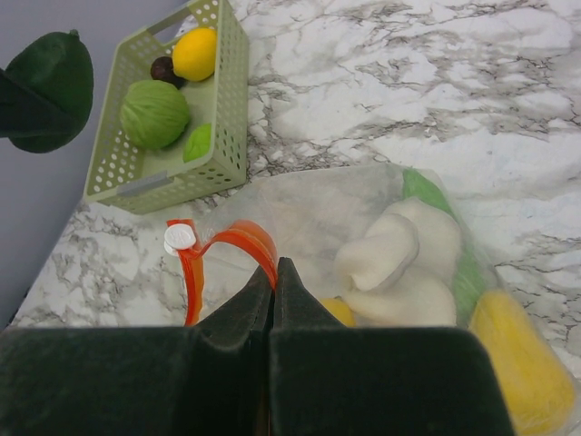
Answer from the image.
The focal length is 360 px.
- how wide the green cabbage at column 154, row 109 is?
- 9.1 cm
- i need the depth for the green cabbage at column 154, row 109
- 48.1 cm
- As seen in the photo, which lies farther from the camera: the light green slotted basket or the lemon at column 194, row 52?
- The lemon
